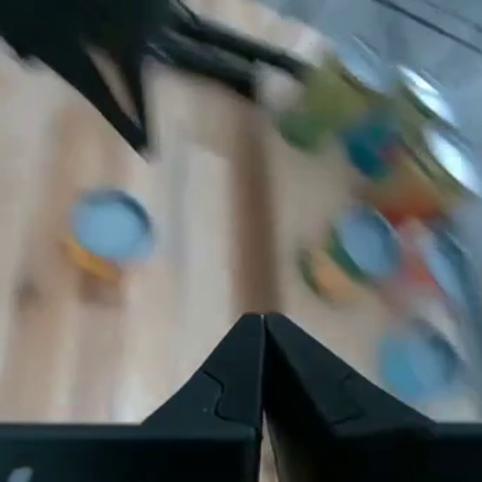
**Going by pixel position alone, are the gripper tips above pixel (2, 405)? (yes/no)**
Yes.

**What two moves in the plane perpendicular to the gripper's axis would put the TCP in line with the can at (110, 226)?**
Go 102 mm left and 56 mm down.

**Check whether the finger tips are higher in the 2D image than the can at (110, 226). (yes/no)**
No.

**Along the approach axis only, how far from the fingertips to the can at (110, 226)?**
About 273 mm along the axis.

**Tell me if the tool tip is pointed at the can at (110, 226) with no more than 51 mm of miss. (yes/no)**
no

